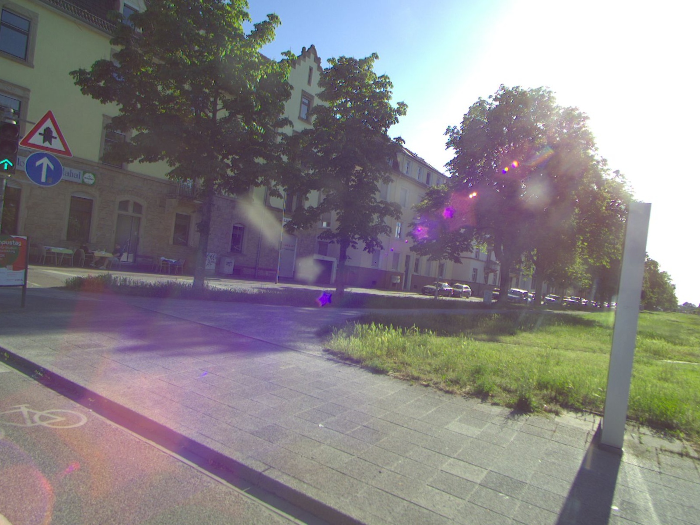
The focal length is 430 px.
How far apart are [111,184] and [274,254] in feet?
38.8

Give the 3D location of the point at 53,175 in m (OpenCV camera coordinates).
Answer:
(-5.43, -1.52, 8.06)

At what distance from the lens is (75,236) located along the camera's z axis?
22.4 m

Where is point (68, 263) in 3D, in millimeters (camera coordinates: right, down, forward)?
(-14004, 47, 21771)

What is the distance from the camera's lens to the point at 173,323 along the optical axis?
8.29 metres

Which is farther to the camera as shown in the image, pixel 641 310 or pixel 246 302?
pixel 246 302

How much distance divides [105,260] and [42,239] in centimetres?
274

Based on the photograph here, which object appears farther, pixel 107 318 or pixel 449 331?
pixel 449 331

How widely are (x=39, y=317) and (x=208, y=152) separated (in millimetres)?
7049

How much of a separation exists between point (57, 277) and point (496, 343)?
1553 cm

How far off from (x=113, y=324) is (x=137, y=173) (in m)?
19.2

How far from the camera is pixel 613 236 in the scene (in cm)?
3751

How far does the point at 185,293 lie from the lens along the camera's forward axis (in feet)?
40.3

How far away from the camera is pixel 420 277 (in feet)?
163

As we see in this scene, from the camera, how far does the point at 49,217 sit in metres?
21.1

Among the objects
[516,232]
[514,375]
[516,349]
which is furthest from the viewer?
[516,232]

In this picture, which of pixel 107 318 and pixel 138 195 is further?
pixel 138 195

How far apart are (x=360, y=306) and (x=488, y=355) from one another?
7.81m

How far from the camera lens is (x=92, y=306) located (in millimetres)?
9012

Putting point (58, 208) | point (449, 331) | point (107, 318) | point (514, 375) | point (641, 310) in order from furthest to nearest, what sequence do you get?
point (58, 208) → point (449, 331) → point (107, 318) → point (514, 375) → point (641, 310)

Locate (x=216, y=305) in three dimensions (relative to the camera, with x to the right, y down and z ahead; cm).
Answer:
(-359, 111, 1168)

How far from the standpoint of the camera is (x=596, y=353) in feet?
38.5

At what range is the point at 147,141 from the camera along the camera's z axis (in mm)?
10179
